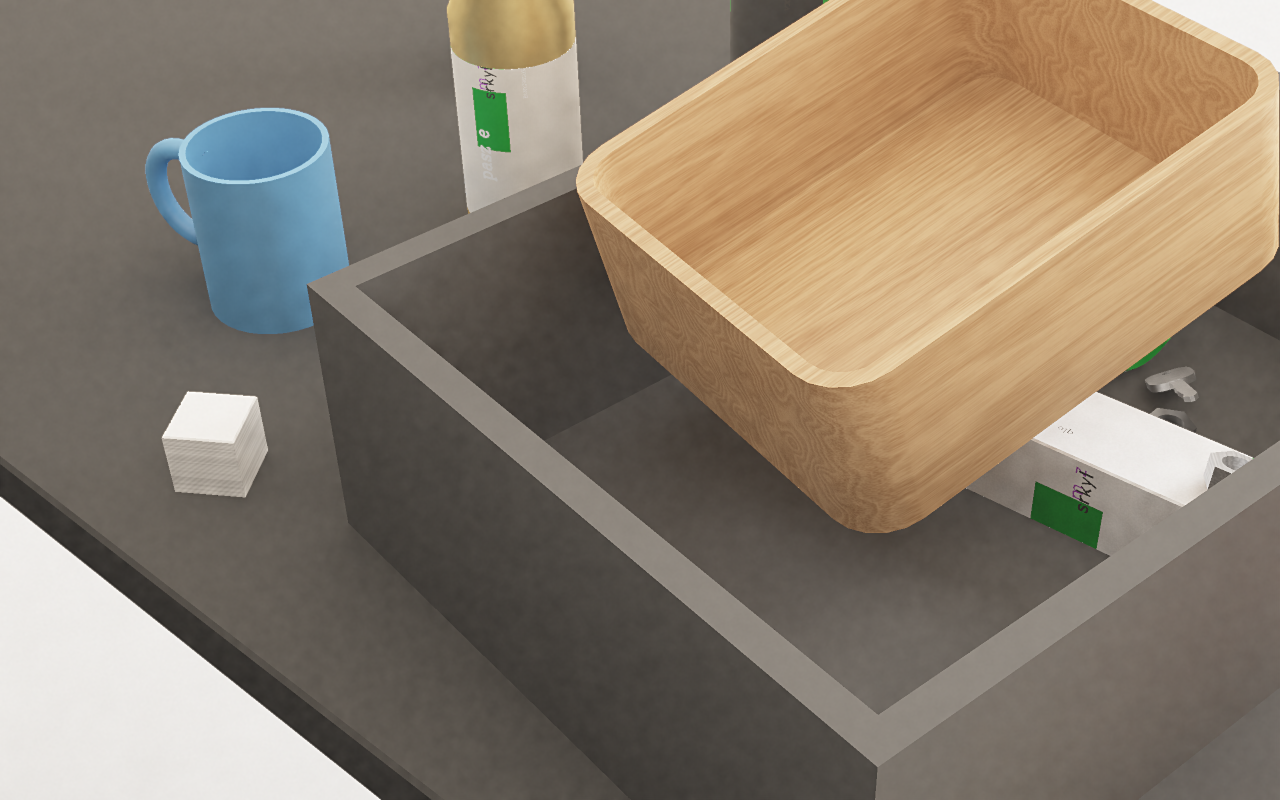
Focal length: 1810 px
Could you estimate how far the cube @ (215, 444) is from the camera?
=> 74.3 centimeters
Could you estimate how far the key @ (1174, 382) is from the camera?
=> 77.6 centimeters
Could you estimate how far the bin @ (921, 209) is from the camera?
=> 73.3 centimeters
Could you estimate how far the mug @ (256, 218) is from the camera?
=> 81.1 centimeters
